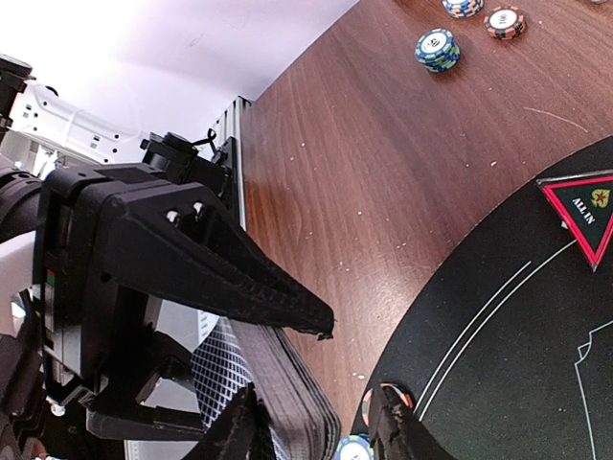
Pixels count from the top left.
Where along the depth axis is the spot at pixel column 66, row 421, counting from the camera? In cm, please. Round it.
That's 65 centimetres.
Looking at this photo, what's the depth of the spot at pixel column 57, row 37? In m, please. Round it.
It's roughly 0.40 metres from the lens.
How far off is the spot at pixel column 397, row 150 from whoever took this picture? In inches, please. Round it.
It's roughly 11 inches from the lens.
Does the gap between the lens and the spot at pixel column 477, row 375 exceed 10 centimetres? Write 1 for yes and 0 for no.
1
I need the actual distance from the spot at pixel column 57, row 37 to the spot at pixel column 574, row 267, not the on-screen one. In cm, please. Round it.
Somewhere around 77 centimetres.
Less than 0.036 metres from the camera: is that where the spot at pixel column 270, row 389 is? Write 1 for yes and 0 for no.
0
